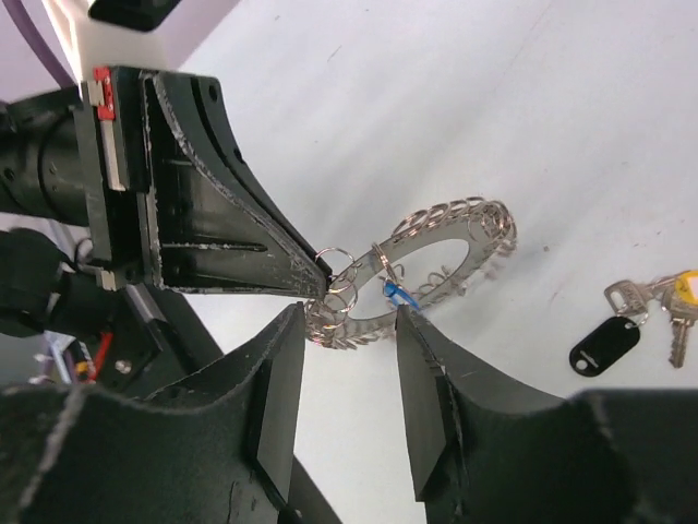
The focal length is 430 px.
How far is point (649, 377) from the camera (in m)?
0.26
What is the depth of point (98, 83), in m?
0.17
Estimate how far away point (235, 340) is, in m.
0.40
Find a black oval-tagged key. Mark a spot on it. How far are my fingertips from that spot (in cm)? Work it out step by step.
Where the fingertips would meet: at (350, 313), depth ≈ 14.9 cm
Black oval-tagged key: at (605, 347), depth ≈ 27.2 cm
Forward = object depth - fingertip depth = 27.2 - 14.9 = 12.3 cm
Right of the fingertips ≈ 16.4 cm
Down from the fingertips ≈ 3.6 cm
Distance = √(forward² + right² + down²) = √(12.3² + 16.4² + 3.6²) = 20.8 cm
